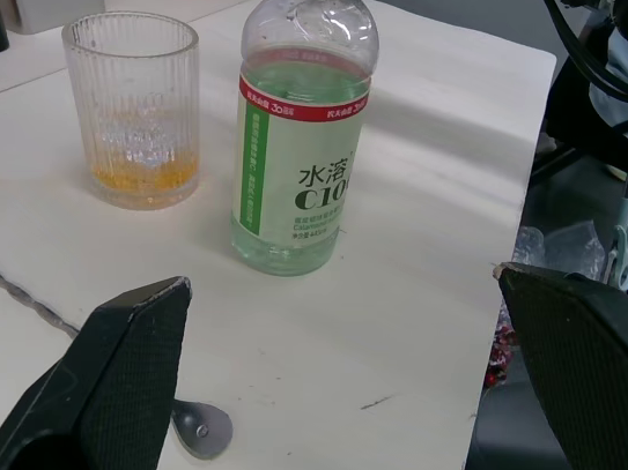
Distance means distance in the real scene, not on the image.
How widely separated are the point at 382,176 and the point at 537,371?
0.264 metres

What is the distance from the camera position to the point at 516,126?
1.447ft

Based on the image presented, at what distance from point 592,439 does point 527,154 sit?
376 mm

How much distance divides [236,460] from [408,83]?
1.352 ft

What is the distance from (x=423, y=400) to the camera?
0.203 metres

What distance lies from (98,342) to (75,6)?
506 mm

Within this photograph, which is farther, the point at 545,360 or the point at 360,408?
the point at 360,408

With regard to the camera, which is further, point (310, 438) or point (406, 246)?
point (406, 246)

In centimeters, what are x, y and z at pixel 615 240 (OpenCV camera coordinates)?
(70.3, 1.4, 106.7)

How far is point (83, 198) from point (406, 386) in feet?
0.696

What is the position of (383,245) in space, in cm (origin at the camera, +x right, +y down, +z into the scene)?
(4.2, 0.6, 27.9)

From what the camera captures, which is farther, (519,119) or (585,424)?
(519,119)

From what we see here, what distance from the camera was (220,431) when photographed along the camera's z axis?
17.6 cm

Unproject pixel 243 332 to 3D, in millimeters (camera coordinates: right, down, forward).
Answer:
(-34, 46, 215)

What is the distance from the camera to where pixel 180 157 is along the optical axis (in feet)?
0.868

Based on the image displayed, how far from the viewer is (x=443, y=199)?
1.077 feet

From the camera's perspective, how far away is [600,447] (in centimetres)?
6.8

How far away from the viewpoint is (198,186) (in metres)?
0.297

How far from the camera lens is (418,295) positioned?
0.251 metres

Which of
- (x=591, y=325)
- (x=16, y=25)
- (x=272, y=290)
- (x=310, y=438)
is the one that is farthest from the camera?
(x=16, y=25)

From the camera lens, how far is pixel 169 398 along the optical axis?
8.3 cm

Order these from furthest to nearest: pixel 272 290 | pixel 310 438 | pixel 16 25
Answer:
pixel 16 25
pixel 272 290
pixel 310 438

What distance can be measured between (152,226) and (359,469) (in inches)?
6.71
